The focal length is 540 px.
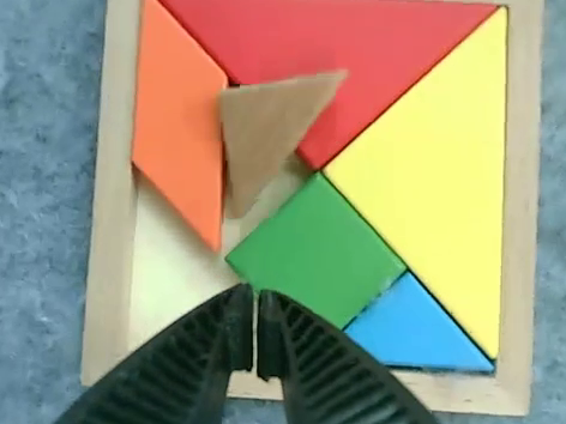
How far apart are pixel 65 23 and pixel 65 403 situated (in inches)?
4.33

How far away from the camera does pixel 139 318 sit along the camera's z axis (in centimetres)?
15.5

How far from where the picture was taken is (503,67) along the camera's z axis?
5.86 inches

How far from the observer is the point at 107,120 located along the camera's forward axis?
152 mm

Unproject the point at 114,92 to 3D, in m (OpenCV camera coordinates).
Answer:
(-0.047, -0.034, 0.152)

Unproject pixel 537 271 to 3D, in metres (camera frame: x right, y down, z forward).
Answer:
(0.073, 0.017, 0.155)

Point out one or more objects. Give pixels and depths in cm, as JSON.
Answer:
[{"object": "small blue triangle", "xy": [411, 332], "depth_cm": 14.6}, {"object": "brown triangle", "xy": [268, 126], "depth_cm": 14.2}, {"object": "orange parallelogram", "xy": [176, 115], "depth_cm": 15.0}, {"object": "yellow triangle", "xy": [434, 188], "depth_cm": 14.7}, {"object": "red triangle", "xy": [315, 37], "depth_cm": 15.0}, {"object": "square wooden tray", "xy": [119, 169], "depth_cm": 15.2}]

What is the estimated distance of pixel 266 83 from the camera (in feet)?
0.460

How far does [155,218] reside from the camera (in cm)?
15.5

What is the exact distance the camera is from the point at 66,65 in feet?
0.522

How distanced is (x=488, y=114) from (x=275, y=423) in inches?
4.13

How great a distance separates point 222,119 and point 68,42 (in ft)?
0.178

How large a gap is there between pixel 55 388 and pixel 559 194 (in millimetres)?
154

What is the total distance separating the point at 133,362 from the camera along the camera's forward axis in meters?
0.096

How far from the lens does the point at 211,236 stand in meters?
0.149

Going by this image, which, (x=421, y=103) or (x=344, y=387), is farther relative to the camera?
(x=421, y=103)

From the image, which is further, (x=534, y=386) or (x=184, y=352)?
(x=534, y=386)
